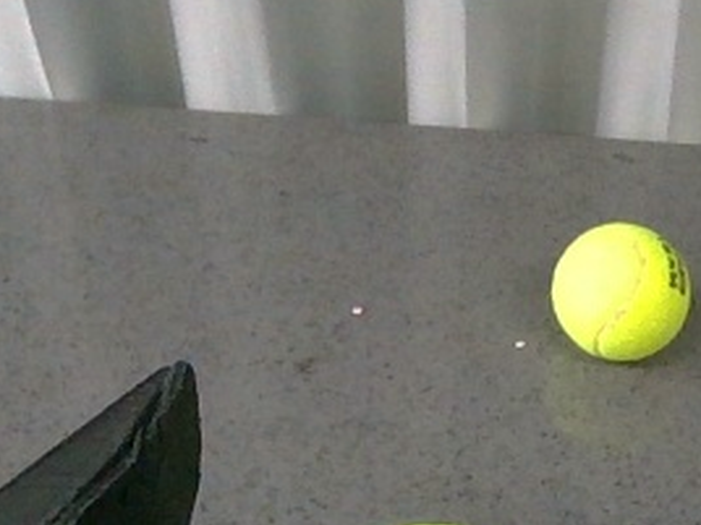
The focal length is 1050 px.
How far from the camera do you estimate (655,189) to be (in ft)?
2.124

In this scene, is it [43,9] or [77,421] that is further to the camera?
[43,9]

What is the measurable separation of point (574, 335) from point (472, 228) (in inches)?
5.19

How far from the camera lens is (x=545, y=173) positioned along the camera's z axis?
667 millimetres

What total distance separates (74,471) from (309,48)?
66.1cm

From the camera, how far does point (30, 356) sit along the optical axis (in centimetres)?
54.0

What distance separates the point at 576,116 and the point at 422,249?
18.6cm

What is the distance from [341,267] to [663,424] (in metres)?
0.201

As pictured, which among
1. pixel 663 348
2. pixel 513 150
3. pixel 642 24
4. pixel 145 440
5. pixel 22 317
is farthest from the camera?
pixel 513 150

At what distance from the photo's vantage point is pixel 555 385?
1.644 feet

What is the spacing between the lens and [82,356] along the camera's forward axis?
1.763 feet

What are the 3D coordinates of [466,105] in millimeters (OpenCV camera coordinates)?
(80, -107, 706)

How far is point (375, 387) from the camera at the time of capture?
50.7 cm

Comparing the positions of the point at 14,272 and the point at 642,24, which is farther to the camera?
the point at 642,24

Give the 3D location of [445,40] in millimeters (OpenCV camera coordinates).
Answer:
(63, -147, 681)

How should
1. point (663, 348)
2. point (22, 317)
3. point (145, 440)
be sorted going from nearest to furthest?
point (145, 440) → point (663, 348) → point (22, 317)

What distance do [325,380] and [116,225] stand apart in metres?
0.190

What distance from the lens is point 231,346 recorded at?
538 mm

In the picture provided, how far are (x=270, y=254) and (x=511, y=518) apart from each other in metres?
0.228

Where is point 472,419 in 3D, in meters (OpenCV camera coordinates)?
(0.057, 0.072, 0.486)

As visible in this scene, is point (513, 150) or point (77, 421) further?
point (513, 150)

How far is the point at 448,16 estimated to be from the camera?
26.32 inches

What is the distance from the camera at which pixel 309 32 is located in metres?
0.719
